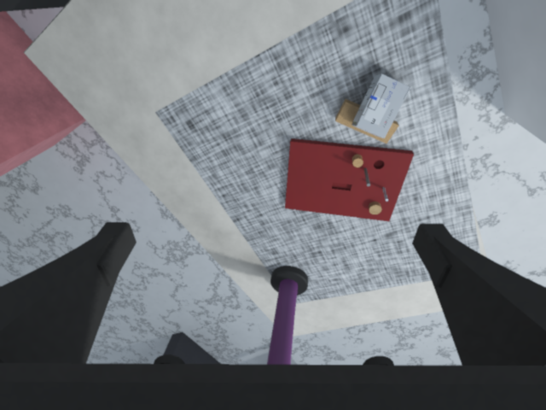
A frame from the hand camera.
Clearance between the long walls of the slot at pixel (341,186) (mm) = 13
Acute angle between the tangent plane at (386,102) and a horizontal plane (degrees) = 20
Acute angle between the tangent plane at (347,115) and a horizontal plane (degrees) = 0
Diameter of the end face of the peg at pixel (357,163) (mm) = 16
